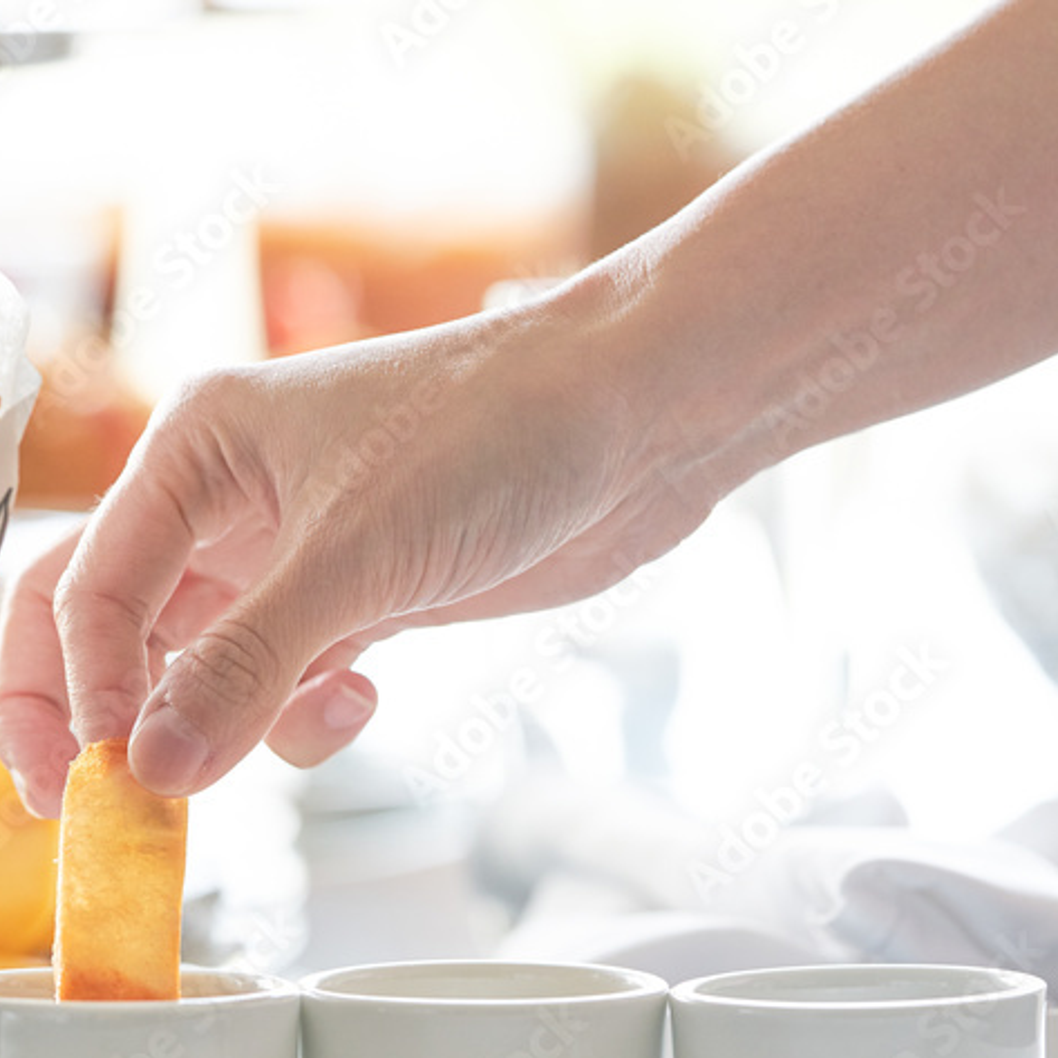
What's the 3D distance the orange food item at (117, 884) to the folded cloth at (904, 920)?
(1) 20.8 centimeters
(2) 87.8 centimeters
(3) 42.7 centimeters
Answer: 1
the orange food item at (117, 884) how wide
(1) 2.4 centimeters
(2) 4.5 centimeters
Answer: 1
Can you tell how far the white ceramic dipping cup at (862, 1045) is from the camera?
(1) 28.0 centimeters
(2) 55.5 centimeters
(3) 19.9 centimeters
(4) 39.5 centimeters
Answer: 2
